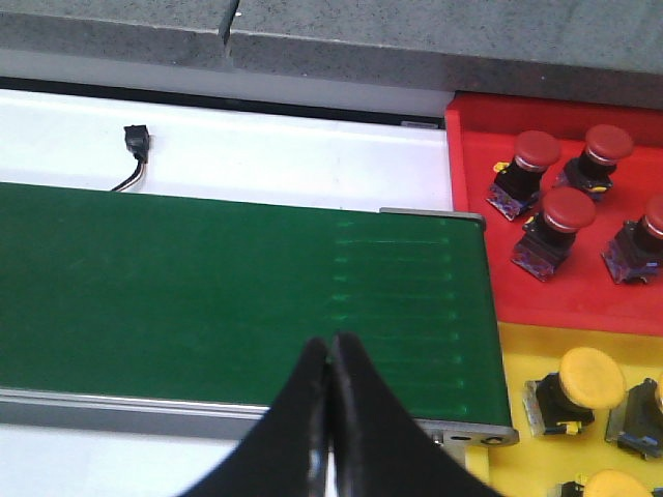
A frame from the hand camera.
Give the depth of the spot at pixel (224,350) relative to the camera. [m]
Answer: 0.307 m
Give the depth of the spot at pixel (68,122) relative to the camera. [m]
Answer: 0.513 m
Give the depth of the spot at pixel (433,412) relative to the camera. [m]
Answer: 0.292 m
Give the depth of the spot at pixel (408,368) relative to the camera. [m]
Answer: 0.308 m
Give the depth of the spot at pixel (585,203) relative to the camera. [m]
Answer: 0.377 m
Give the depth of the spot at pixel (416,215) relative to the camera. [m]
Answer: 0.374 m
